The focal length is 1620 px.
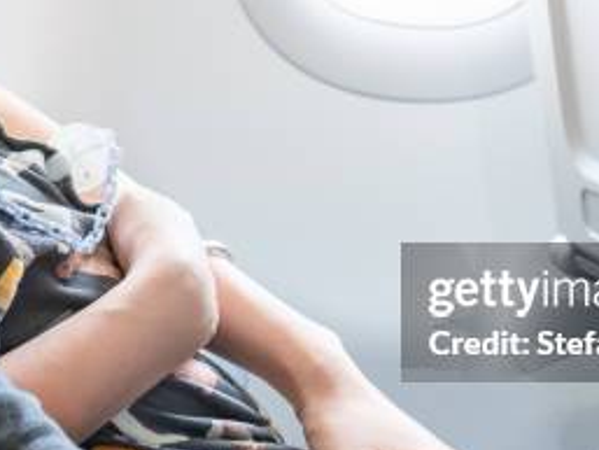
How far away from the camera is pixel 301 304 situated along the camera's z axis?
219 centimetres

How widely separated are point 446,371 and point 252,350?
103 cm

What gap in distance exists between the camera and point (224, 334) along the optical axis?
49.1 inches

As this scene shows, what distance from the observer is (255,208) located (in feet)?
7.07

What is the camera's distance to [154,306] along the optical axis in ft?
3.49

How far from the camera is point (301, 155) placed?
2.14 metres

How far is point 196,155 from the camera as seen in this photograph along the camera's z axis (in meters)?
2.12

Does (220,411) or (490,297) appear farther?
(490,297)

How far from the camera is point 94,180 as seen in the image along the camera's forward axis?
1230 mm

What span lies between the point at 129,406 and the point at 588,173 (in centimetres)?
67

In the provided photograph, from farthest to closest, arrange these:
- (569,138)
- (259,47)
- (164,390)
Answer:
(259,47), (569,138), (164,390)

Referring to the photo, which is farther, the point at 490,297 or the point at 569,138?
the point at 490,297

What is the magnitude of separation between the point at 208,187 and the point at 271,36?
0.72 ft

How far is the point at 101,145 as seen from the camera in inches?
49.6

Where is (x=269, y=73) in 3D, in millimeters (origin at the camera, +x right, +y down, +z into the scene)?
(-39, -197, 2091)

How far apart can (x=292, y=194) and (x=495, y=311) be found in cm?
35

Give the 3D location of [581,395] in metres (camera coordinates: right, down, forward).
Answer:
(0.39, 0.23, 2.25)

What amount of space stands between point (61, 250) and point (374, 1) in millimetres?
1039

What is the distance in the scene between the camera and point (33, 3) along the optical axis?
205cm

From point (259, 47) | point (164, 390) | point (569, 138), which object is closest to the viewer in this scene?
point (164, 390)

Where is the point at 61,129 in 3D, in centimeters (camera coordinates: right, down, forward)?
(-19, -8, 129)

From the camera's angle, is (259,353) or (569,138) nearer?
(259,353)

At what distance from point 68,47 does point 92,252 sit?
0.92m
